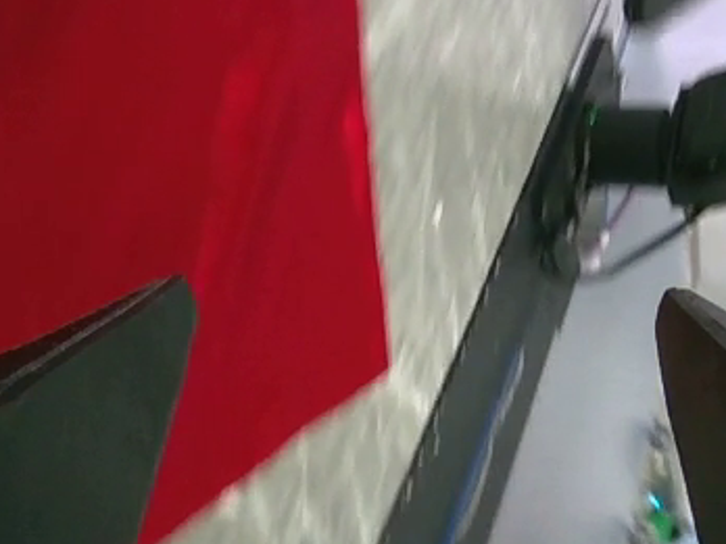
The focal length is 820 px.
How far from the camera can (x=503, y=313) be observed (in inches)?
19.31

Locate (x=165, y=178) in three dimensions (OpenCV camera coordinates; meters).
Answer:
(-0.058, -0.028, 0.247)

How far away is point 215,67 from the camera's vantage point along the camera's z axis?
0.261 meters

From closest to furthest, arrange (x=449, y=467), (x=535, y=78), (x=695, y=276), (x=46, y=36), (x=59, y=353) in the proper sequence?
(x=59, y=353) < (x=46, y=36) < (x=449, y=467) < (x=535, y=78) < (x=695, y=276)

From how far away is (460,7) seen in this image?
40.8cm

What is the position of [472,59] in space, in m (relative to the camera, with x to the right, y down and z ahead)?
(0.059, -0.114, 0.426)

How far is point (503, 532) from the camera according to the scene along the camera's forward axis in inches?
20.51

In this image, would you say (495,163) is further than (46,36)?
Yes

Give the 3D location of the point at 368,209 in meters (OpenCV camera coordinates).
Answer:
(0.003, -0.027, 0.346)

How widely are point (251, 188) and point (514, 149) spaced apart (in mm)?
248

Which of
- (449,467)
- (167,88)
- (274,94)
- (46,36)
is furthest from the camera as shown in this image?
(449,467)

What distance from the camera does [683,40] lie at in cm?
80.7

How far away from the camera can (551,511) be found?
24.03 inches

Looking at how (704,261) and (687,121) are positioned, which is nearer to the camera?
(687,121)

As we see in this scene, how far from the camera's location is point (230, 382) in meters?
0.281

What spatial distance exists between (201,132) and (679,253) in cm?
84.9

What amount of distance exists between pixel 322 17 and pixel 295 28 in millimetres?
18

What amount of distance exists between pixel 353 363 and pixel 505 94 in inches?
8.24

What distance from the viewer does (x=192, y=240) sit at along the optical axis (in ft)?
0.851

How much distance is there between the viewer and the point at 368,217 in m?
0.346

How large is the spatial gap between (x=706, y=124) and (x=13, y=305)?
1.419ft

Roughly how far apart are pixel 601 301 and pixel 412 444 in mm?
337

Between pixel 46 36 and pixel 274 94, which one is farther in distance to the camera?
pixel 274 94
